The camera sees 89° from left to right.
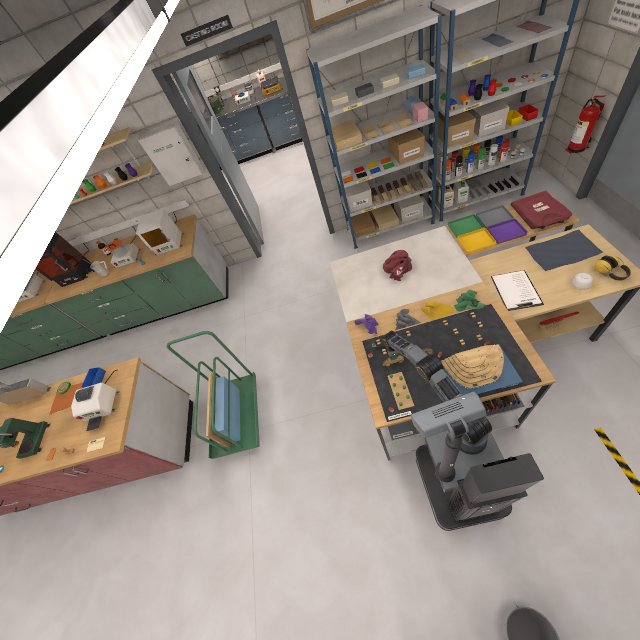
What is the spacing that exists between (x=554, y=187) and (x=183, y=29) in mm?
3977

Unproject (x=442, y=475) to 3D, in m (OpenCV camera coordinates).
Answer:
(0.560, 0.711, 1.484)

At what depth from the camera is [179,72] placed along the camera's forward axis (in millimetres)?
2963

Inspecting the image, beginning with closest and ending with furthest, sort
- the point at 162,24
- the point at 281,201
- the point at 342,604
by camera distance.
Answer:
1. the point at 162,24
2. the point at 342,604
3. the point at 281,201

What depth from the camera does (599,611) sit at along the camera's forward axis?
1808 mm

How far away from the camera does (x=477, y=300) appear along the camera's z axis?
2.177 m

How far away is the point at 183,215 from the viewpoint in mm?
3680

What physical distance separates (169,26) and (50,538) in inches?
170.73

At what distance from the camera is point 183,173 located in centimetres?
317.4

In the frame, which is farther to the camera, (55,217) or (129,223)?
(129,223)

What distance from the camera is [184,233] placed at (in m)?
3.506

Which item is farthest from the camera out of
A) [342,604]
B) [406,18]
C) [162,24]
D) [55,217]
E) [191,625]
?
[406,18]

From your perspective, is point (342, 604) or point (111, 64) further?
point (342, 604)

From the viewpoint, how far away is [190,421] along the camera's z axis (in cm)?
312.4

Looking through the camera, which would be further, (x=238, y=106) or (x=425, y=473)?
(x=238, y=106)

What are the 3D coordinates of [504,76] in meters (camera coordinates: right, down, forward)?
(1.716, -2.264, 3.016)

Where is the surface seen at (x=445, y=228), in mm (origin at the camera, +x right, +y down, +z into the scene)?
(1029, -750, 2659)

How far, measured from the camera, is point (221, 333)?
371.1cm

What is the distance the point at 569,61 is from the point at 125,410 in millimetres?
4996

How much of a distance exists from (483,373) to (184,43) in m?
3.252

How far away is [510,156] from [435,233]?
1.665m

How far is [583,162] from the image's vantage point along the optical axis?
3.322 metres

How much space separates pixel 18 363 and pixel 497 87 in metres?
6.349
